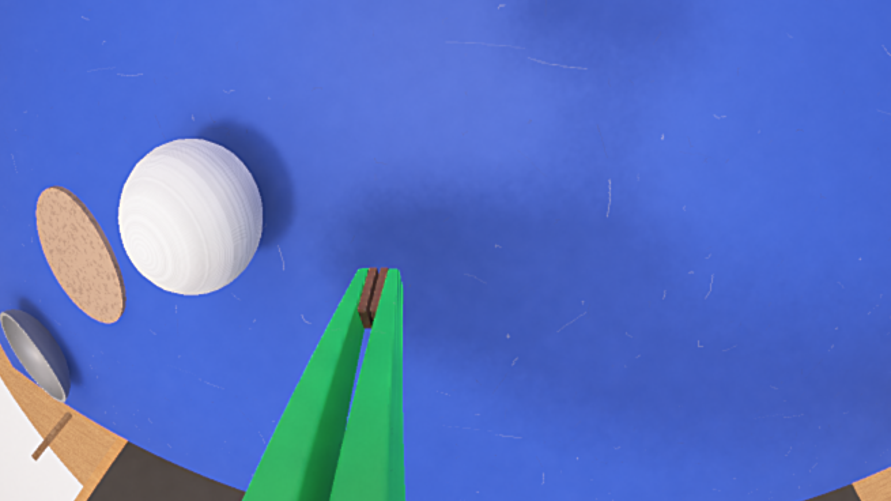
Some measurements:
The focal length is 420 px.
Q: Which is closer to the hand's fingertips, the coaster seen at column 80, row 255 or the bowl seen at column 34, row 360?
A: The coaster.
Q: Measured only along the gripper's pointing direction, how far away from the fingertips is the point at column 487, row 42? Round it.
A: 6 cm.
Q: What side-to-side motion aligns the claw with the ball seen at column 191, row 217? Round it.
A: 6 cm left.
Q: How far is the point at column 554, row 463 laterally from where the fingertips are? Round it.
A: 7 cm right.
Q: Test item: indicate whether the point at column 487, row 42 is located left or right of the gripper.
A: Right.
